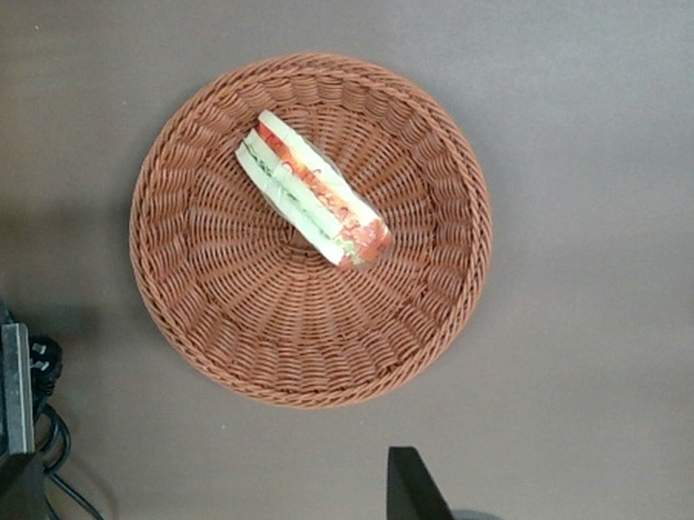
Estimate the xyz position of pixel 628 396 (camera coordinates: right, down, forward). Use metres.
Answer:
(0.267, 0.129, 0.595)

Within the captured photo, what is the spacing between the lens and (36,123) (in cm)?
49.3

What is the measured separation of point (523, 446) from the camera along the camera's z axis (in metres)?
0.600

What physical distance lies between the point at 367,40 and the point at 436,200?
14.7 cm

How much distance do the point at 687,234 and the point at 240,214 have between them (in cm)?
40.0

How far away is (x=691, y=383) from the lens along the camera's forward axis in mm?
596

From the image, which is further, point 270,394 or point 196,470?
point 196,470

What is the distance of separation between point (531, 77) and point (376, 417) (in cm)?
33.9

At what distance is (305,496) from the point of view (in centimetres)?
59.8

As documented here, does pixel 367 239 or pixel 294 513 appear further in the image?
pixel 294 513

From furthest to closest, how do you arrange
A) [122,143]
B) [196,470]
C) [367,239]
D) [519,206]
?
[196,470], [519,206], [122,143], [367,239]

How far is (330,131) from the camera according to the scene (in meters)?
0.498

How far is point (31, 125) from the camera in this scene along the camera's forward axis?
49.3 cm

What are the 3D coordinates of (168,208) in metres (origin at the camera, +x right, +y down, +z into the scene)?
(-0.151, -0.043, 0.491)

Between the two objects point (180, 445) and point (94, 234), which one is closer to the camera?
point (94, 234)

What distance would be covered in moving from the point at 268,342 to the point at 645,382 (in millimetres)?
360

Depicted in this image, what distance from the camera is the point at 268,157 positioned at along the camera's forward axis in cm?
44.2

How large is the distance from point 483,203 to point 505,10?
167 millimetres

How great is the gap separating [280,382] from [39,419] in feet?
0.796

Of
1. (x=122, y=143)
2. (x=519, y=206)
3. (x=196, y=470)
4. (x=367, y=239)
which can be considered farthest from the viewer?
(x=196, y=470)

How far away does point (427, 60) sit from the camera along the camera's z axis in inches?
19.87

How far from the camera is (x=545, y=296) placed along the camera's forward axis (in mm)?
564

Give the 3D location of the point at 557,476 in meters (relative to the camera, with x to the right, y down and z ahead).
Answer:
(0.206, 0.212, 0.611)
